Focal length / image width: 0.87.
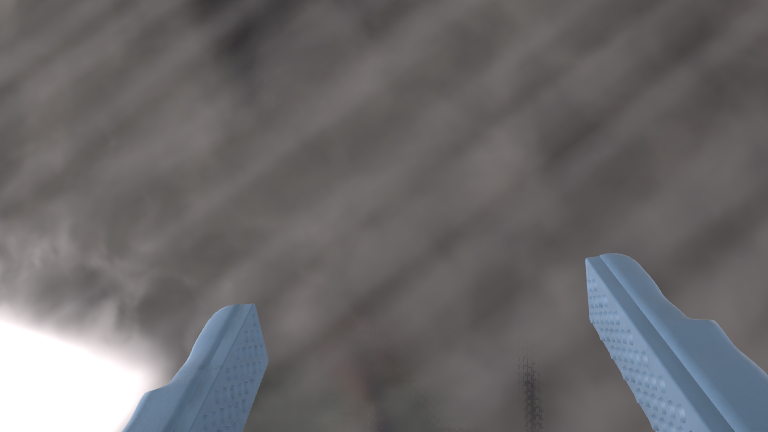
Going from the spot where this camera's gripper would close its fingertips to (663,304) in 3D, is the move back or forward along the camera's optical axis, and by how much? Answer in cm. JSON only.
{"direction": "back", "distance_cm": 3.5}

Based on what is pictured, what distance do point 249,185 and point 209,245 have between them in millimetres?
33

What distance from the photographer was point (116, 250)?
313mm

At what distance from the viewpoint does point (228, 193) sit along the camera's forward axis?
31.5cm

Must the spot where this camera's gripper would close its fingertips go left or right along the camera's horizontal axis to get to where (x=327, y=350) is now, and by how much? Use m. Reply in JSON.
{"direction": "left", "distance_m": 0.034}

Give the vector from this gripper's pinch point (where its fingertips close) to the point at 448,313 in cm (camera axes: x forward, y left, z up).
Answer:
(11.9, -1.8, -1.8)

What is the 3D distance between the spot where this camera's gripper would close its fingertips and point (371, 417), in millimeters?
127

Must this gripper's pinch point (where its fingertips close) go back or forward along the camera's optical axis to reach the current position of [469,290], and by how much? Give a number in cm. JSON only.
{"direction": "forward", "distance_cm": 12.1}

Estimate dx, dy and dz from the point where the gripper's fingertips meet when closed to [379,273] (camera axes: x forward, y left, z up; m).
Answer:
(0.128, 0.011, -0.002)

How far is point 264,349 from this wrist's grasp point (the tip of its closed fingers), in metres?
0.040

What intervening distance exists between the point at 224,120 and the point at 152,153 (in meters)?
0.038

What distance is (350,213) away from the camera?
305mm

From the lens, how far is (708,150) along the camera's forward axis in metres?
0.293

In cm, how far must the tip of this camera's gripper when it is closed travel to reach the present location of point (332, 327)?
13.0

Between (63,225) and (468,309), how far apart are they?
0.196m

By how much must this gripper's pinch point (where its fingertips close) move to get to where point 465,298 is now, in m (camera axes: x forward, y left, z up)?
(0.120, -0.026, -0.012)

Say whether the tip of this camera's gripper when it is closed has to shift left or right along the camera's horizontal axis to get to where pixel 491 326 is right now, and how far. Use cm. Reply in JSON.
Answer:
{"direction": "right", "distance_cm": 3.6}

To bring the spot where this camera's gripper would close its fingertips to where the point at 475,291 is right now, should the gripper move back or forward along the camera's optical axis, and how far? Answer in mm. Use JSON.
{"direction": "forward", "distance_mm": 121}

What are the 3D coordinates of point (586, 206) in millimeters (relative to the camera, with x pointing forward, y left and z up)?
(292, -88, 4)

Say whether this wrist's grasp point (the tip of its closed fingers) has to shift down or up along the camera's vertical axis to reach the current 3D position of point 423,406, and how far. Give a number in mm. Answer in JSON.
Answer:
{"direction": "down", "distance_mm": 55}
